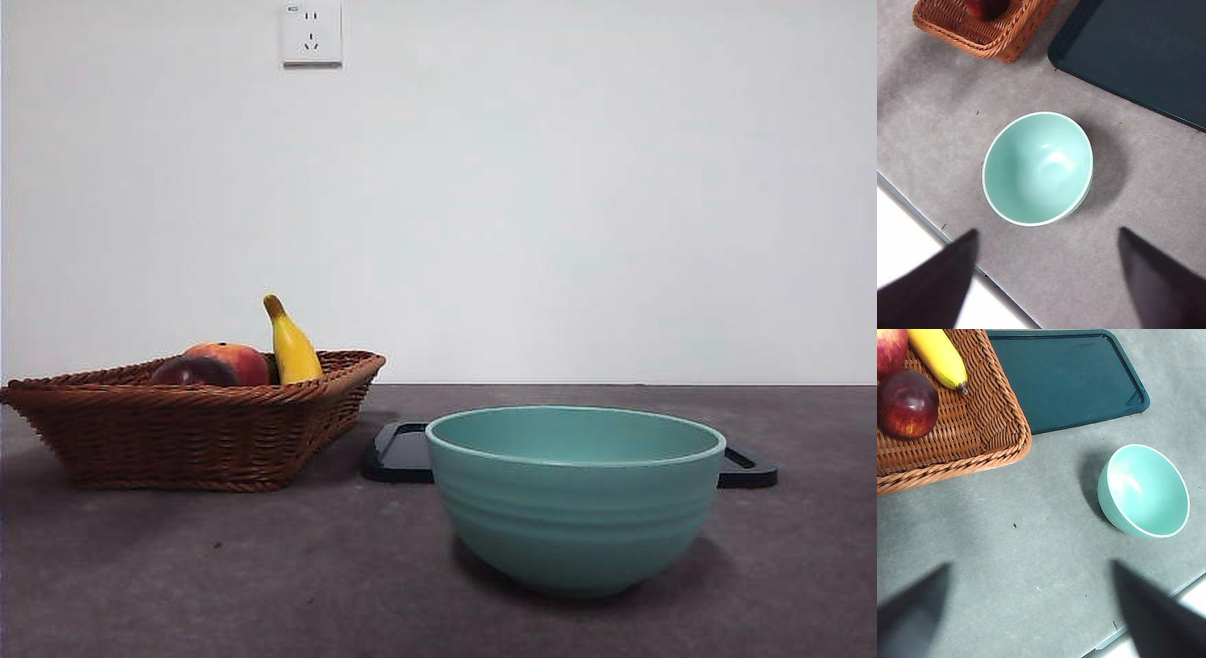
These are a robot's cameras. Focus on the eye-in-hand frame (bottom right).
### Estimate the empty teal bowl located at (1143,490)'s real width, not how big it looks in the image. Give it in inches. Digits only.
5

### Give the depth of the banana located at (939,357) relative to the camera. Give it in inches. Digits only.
13

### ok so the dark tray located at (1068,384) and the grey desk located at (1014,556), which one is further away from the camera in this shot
dark tray

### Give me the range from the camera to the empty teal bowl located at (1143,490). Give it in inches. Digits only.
17

